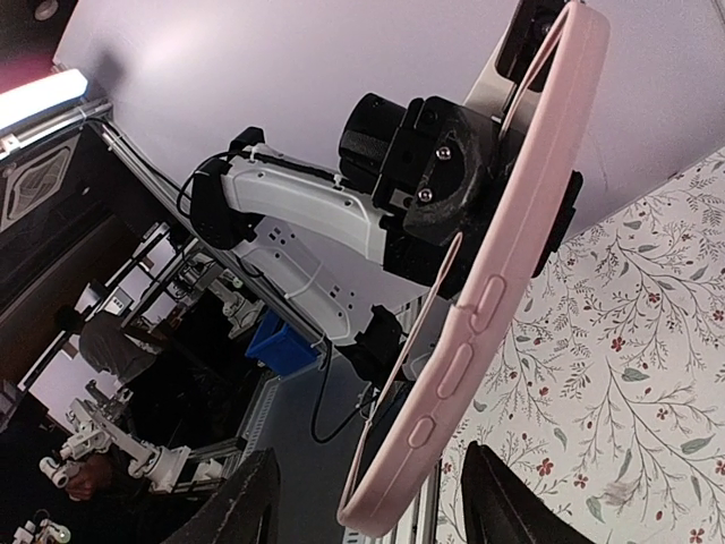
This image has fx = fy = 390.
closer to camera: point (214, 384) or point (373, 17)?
Point (373, 17)
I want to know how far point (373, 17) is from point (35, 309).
Approx. 175.7 inches
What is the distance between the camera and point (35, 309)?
Approx. 121.3 inches
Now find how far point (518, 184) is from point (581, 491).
Approx. 14.2 inches
